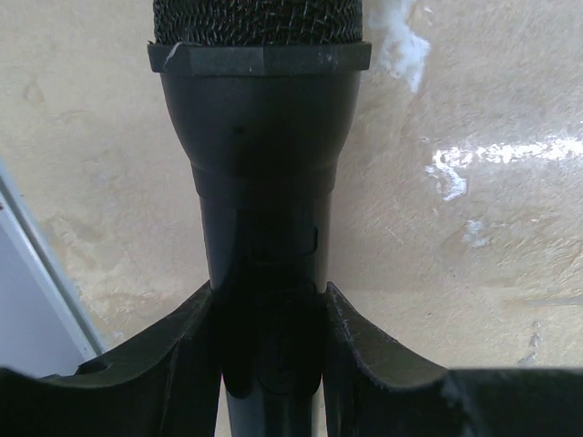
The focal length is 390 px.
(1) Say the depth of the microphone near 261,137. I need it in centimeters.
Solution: 8.0 cm
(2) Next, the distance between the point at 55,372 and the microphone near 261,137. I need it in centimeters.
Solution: 24.4 cm
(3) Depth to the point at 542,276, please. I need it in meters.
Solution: 0.135 m
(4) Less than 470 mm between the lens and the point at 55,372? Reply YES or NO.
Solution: YES
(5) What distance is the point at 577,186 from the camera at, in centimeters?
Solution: 11.8 cm
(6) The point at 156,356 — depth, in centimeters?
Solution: 7.8 cm
